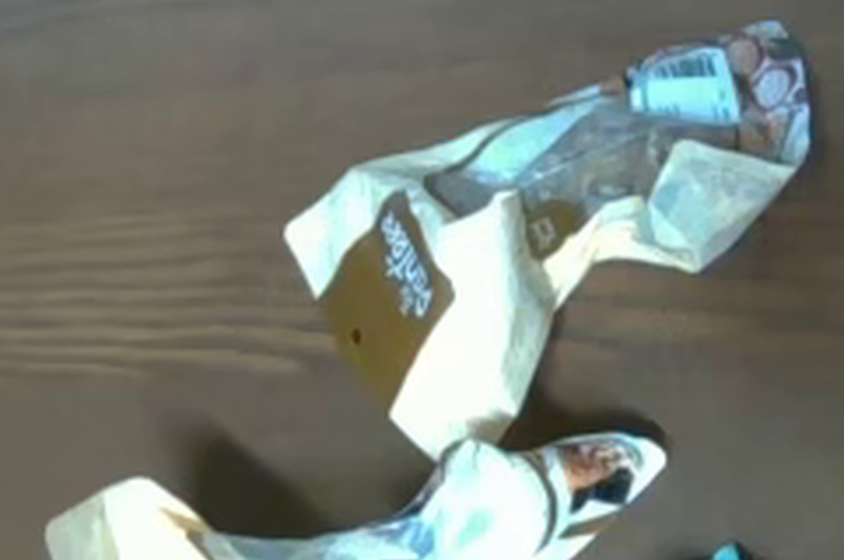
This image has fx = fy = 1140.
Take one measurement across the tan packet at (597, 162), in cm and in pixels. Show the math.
Real size ≈ 22.4 cm
Edge pixels: (350, 362), (772, 21)
Size in the image = √((772 - 350)² + (362 - 21)²) = 543 px
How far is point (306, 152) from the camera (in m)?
0.52
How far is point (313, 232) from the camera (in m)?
0.50
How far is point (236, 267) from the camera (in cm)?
51.2
